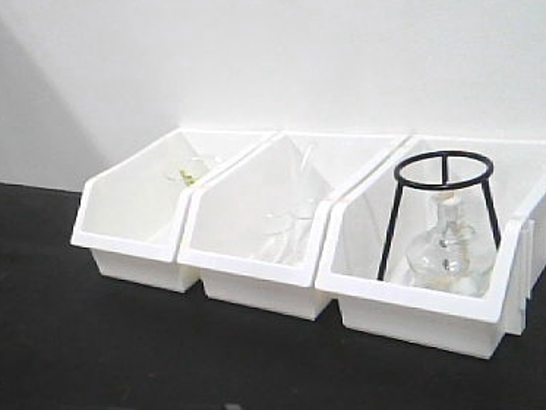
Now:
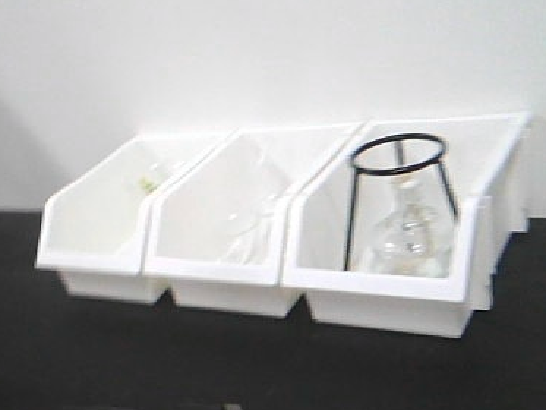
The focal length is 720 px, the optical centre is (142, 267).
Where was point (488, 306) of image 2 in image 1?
[520, 331]
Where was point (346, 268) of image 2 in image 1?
[380, 278]
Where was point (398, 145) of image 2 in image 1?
[444, 162]
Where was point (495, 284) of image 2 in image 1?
[529, 309]
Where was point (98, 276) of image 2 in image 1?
[131, 261]
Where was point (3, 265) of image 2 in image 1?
[35, 242]
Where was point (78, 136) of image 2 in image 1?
[120, 122]
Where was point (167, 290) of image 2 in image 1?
[199, 281]
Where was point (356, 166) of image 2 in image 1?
[399, 178]
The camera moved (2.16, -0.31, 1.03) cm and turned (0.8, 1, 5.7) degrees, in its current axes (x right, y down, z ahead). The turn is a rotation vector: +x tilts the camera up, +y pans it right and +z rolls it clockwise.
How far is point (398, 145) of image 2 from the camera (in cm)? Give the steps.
In image 1: (444, 162)
Lens distortion: small
Corrected for the turn = (444, 162) rotated by (-0.8, -1, -5.7) degrees = (417, 144)
Disparity in x = 417 - 398 = 19 px
Pixels from centre = 417 - 142 = 275 px
Depth = (focal length * move right - pixels from centre * move ahead) / disparity = (720 * 2.16 - 275 * 1.03) / 19 = (1555.2 - 283.25) / 19 = 1271.95 / 19 = 66.9 cm
